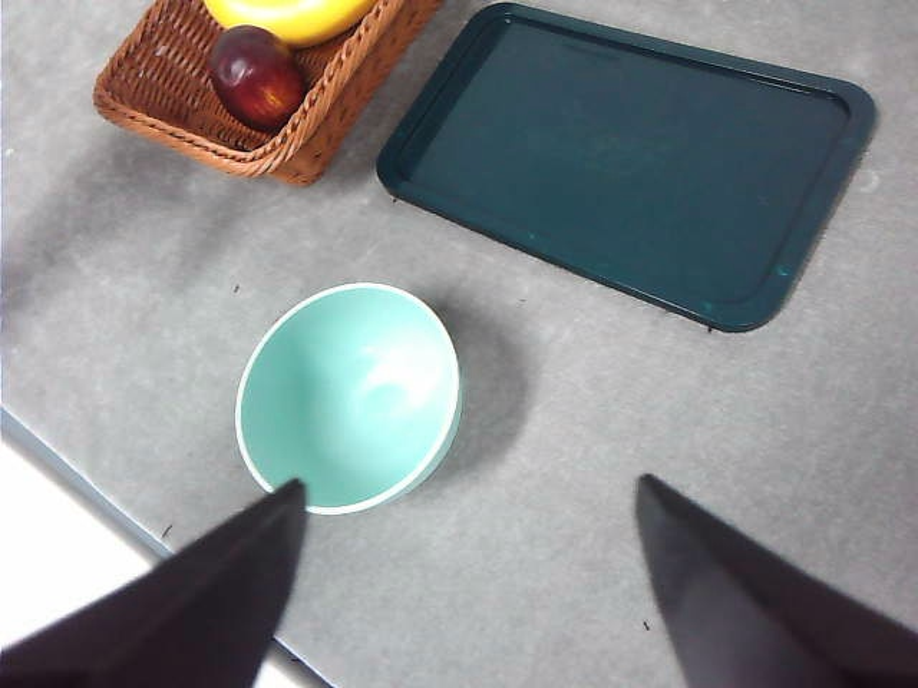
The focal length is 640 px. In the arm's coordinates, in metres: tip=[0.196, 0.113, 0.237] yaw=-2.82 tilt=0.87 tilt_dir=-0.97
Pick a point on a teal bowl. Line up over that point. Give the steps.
Teal bowl: at (349, 400)
Where the gripper would land: (607, 594)
Offset right in the picture ≈ -0.140 m
Offset up in the picture ≈ 0.108 m
Picture right, in the arm's axes = (cos(yaw), sin(yaw)) = (cos(-2.82), sin(-2.82)) = (-0.949, -0.316)
Picture up, in the arm's axes = (-sin(yaw), cos(yaw)) = (0.316, -0.949)
Move = offset right × picture right + offset up × picture up = -0.140 × (-0.949, -0.316) + 0.108 × (0.316, -0.949) = (0.167, -0.058) m
New position = tip + move = (0.196, 0.113) + (0.167, -0.058) = (0.363, 0.055) m
Distance to move = √(0.167² + (-0.058)²) = 0.177 m
Lined up already (within 0.02 m)? 0.177 ≥ 0.02, so no
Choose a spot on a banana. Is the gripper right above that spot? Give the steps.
Banana: at (301, 22)
Where the gripper would land: (607, 594)
Offset right in the picture ≈ -0.175 m
Offset up in the picture ≈ 0.374 m
Picture right, in the arm's axes = (cos(yaw), sin(yaw)) = (cos(-2.82), sin(-2.82)) = (-0.949, -0.316)
Picture up, in the arm's axes = (-sin(yaw), cos(yaw)) = (0.316, -0.949)
Move = offset right × picture right + offset up × picture up = -0.175 × (-0.949, -0.316) + 0.374 × (0.316, -0.949) = (0.284, -0.300) m
New position = tip + move = (0.196, 0.113) + (0.284, -0.300) = (0.480, -0.187) m
Distance to move = √(0.284² + (-0.300)²) = 0.413 m
Lined up (within 0.02 m)? 0.413 ≥ 0.02, so no
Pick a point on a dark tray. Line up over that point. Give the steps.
Dark tray: at (667, 171)
Where the gripper would land: (607, 594)
Offset right in the picture ≈ 0.056 m
Offset up in the picture ≈ 0.230 m
Picture right, in the arm's axes = (cos(yaw), sin(yaw)) = (cos(-2.82), sin(-2.82)) = (-0.949, -0.316)
Picture up, in the arm's axes = (-sin(yaw), cos(yaw)) = (0.316, -0.949)
Move = offset right × picture right + offset up × picture up = 0.056 × (-0.949, -0.316) + 0.230 × (0.316, -0.949) = (0.020, -0.236) m
New position = tip + move = (0.196, 0.113) + (0.020, -0.236) = (0.216, -0.123) m
Distance to move = √(0.020² + (-0.236)²) = 0.237 m
Lined up already (within 0.02 m)? 0.237 ≥ 0.02, so no
